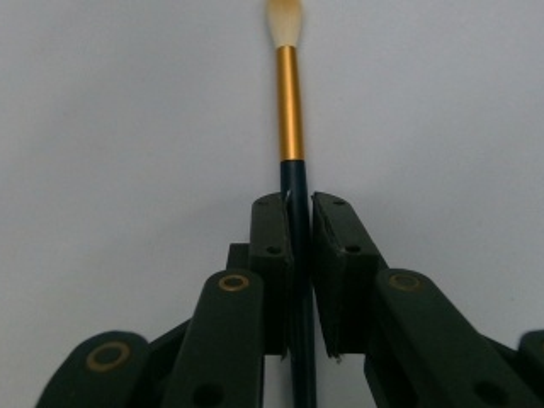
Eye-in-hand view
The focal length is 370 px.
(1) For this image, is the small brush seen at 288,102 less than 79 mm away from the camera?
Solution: No
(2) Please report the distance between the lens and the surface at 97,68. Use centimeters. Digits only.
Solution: 12
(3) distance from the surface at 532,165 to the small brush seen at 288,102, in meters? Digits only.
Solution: 0.08
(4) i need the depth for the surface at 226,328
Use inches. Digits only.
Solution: 2
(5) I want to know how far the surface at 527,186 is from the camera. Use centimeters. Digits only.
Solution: 11
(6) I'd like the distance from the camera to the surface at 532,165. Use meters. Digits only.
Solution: 0.11
